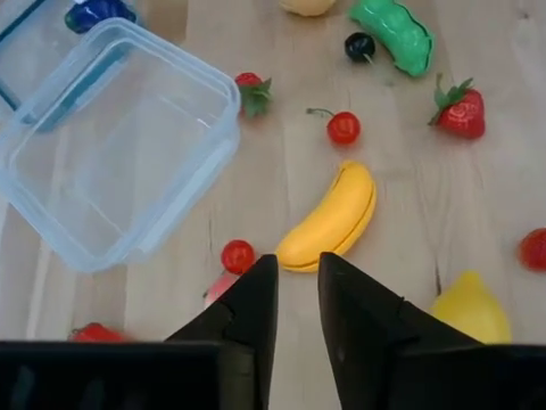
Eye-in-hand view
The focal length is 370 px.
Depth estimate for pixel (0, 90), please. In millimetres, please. 401 millimetres
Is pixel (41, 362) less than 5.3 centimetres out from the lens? Yes
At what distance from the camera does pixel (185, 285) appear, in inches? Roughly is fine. 11 inches
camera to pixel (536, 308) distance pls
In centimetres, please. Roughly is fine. 23 centimetres
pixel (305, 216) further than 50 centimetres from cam No
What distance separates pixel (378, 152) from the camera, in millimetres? 289 millimetres
